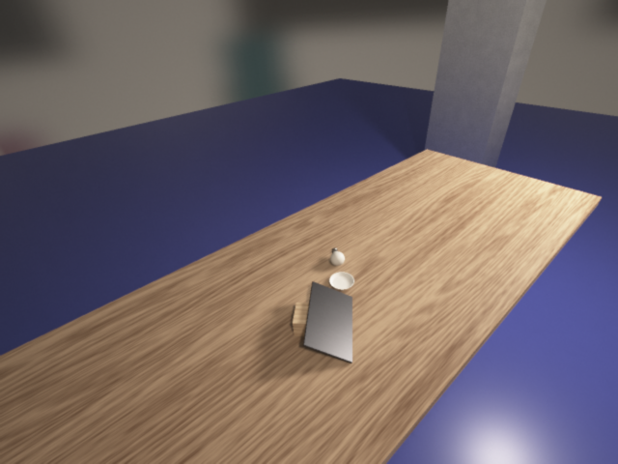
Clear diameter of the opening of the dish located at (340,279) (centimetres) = 5
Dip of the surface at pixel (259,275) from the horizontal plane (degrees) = 0
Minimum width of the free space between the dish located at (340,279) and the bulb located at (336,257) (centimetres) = 2
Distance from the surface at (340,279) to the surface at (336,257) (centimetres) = 5
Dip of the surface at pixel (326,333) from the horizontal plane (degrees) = 27
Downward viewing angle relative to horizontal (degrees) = 35
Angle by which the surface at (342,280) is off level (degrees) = 2
